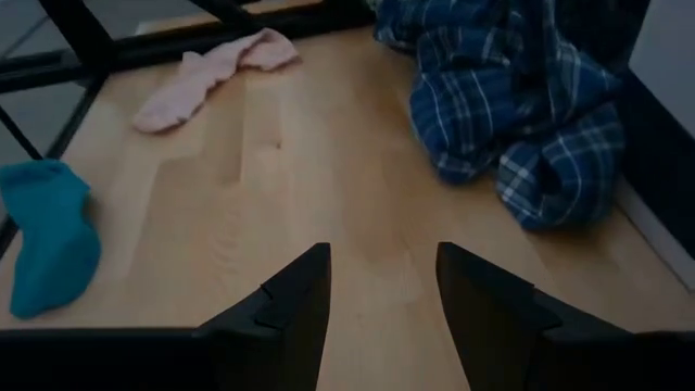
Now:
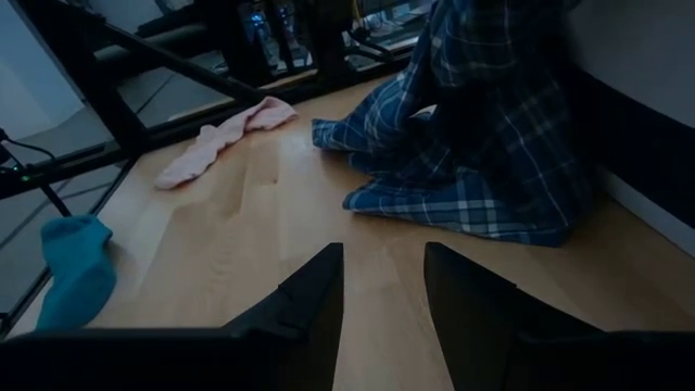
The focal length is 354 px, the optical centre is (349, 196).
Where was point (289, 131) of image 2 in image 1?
[291, 78]
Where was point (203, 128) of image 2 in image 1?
[186, 55]
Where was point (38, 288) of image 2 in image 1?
[4, 244]
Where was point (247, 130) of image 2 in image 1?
[240, 67]
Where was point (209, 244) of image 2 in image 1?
[207, 218]
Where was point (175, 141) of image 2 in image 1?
[150, 64]
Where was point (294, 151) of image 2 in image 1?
[299, 106]
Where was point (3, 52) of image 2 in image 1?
out of view
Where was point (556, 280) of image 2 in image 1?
hidden
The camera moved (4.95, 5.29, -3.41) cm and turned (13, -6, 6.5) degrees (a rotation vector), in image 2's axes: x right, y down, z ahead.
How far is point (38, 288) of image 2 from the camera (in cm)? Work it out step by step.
In image 1: (4, 244)
Lens distortion: small
With the camera's turn undone = (4, 244) rotated by (-13, 6, -6.5) degrees = (62, 358)
Parallax in y = 358 - 288 = 70 px
Pixels from centre = 358 - 196 = 162 px
Depth = (focal length · move down - pixels from centre · move ahead) / parallax = (354 · 5.29 - 162 · (-3.41)) / 70 = (1872.66 - (-552.42)) / 70 = 2425.08 / 70 = 34.6 cm
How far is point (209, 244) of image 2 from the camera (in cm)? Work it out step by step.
In image 1: (207, 218)
Lens distortion: small
With the camera's turn undone = (207, 218) rotated by (-13, 6, -6.5) degrees = (251, 313)
Parallax in y = 313 - 244 = 69 px
Pixels from centre = 313 - 196 = 117 px
Depth = (focal length · move down - pixels from centre · move ahead) / parallax = (354 · 5.29 - 117 · (-3.41)) / 69 = (1872.66 - (-398.97)) / 69 = 2271.63 / 69 = 32.9 cm
